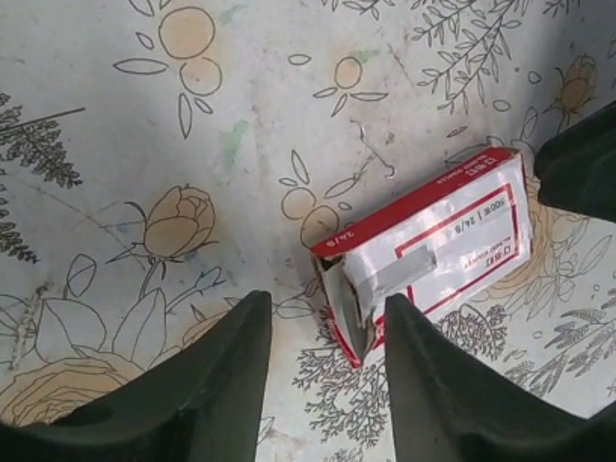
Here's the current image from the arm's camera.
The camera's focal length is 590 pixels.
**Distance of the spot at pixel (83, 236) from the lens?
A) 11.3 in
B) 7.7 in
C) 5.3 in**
C

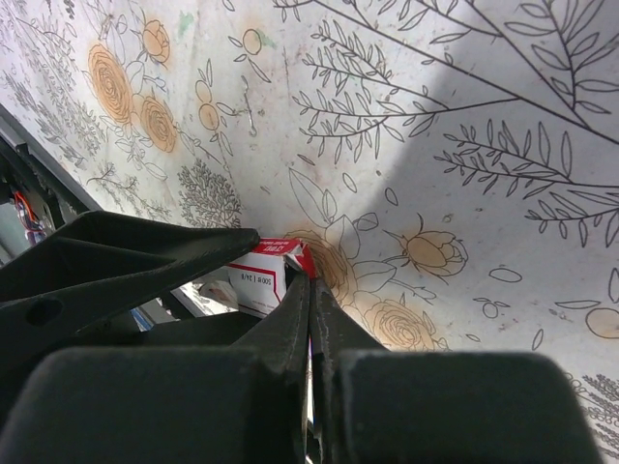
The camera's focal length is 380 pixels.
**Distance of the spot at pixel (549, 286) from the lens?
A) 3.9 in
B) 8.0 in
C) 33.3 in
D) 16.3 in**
A

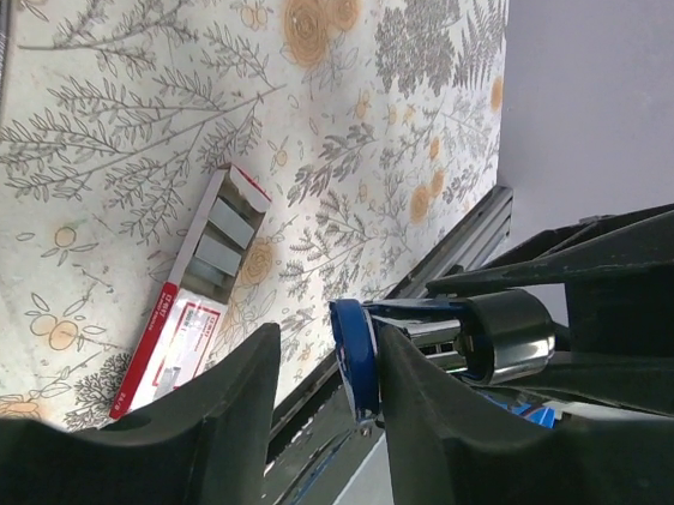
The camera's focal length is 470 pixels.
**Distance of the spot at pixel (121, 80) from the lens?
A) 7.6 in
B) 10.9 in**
A

